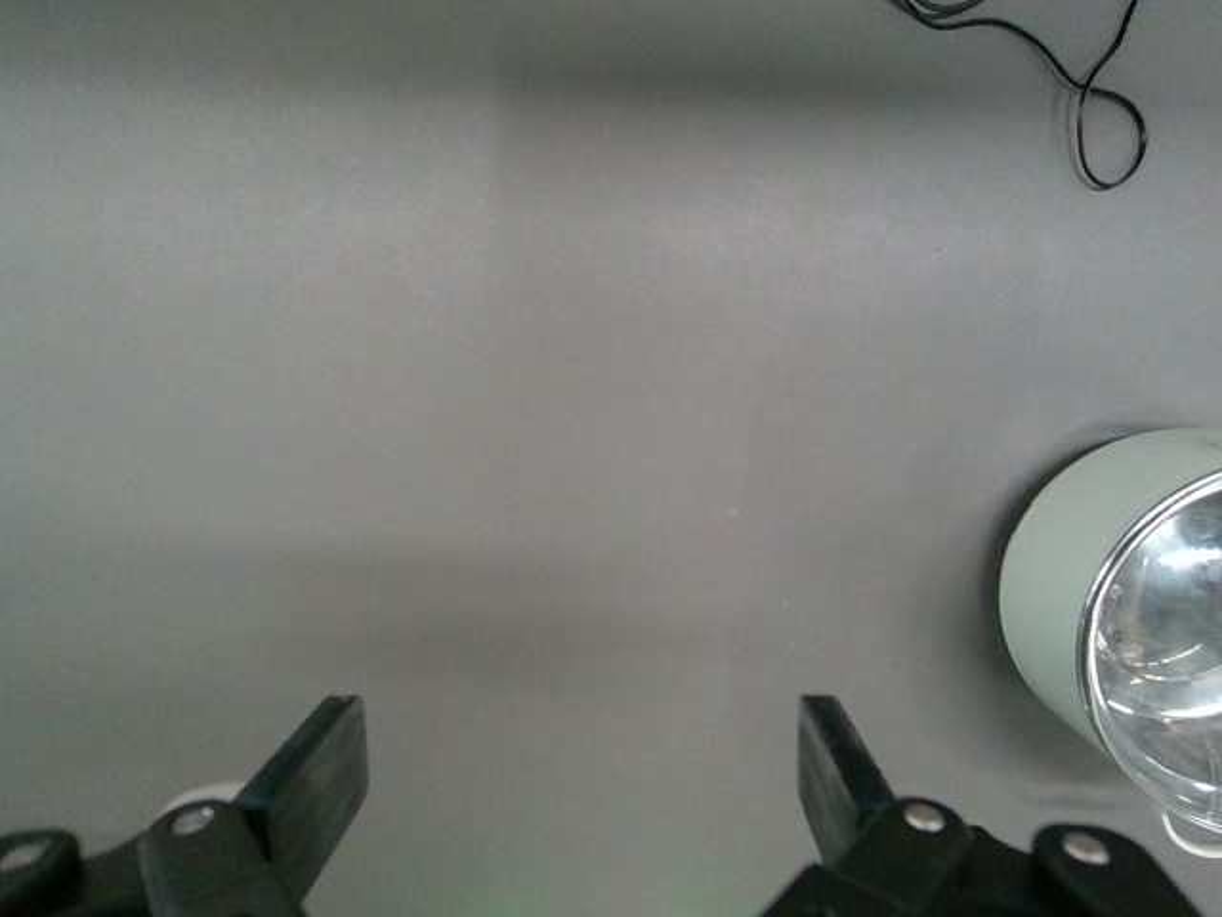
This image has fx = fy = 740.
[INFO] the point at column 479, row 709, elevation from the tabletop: 0.0 centimetres
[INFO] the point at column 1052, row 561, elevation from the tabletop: 7.5 centimetres
